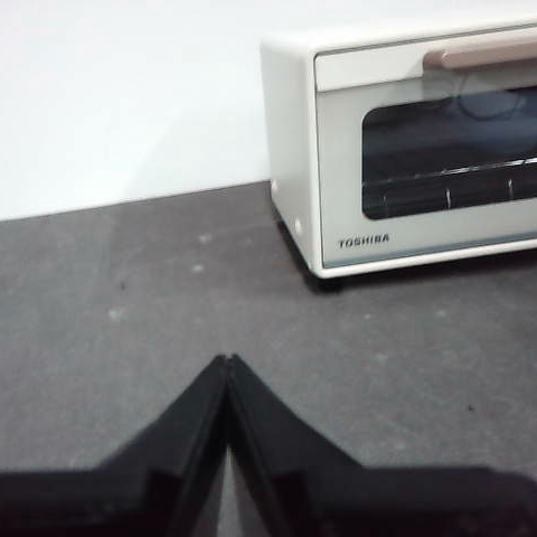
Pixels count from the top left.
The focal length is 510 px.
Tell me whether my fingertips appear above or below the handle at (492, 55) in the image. Below.
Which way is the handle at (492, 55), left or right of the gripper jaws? Right.
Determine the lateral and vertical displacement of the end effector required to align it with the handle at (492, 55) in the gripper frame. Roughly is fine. Right 17 centimetres; up 8 centimetres.
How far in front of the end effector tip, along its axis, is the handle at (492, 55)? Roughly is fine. 24 centimetres.
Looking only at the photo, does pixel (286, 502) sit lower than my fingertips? Yes.
